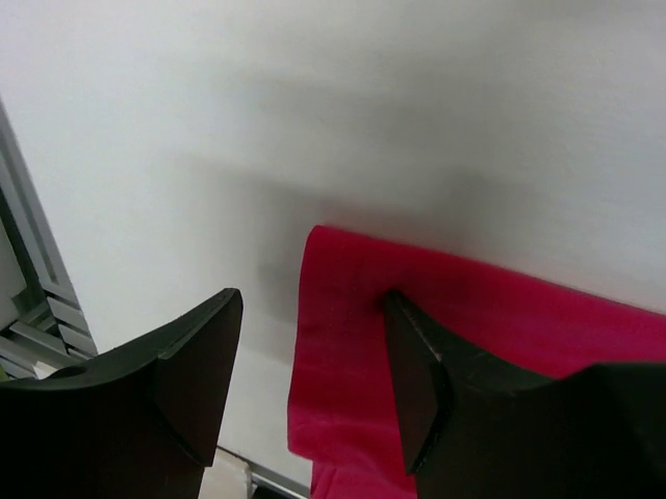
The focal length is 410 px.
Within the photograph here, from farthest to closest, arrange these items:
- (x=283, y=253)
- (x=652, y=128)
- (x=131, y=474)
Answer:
(x=283, y=253), (x=652, y=128), (x=131, y=474)

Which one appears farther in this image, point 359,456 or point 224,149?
point 359,456

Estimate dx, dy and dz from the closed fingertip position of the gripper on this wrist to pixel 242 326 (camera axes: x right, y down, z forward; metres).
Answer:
(-0.034, 0.018, 0.046)

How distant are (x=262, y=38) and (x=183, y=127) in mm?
46

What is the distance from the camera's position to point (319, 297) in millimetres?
153

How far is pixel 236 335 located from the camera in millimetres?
146

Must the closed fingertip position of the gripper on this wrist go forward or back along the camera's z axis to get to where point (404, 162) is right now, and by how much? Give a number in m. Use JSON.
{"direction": "back", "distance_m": 0.029}

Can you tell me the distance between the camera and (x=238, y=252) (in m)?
0.17

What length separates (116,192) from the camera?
0.18m

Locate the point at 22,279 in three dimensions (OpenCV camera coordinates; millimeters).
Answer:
(-262, 22, 350)

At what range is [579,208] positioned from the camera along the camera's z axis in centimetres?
10.8

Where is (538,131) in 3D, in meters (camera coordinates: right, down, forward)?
(0.053, -0.031, 0.101)

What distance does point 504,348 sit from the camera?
13.6cm

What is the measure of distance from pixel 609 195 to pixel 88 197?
19.9 centimetres

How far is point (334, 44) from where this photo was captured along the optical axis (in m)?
0.11

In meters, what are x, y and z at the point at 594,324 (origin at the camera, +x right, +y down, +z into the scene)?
(0.081, 0.021, 0.121)

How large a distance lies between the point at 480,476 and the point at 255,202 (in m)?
0.11

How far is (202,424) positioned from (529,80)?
118 mm

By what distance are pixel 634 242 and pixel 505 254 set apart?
3.2 cm

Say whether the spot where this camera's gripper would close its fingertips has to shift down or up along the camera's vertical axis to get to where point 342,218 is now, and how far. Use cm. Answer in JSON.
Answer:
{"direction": "up", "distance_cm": 2.9}

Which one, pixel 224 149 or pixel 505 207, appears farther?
pixel 224 149

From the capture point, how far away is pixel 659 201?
10.0 cm

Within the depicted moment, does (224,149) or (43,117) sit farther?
(43,117)

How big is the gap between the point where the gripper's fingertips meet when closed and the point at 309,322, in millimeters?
15

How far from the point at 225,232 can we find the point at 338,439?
105 mm

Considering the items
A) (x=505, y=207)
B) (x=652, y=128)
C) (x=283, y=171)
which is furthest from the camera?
(x=283, y=171)

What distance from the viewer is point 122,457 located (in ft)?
0.22
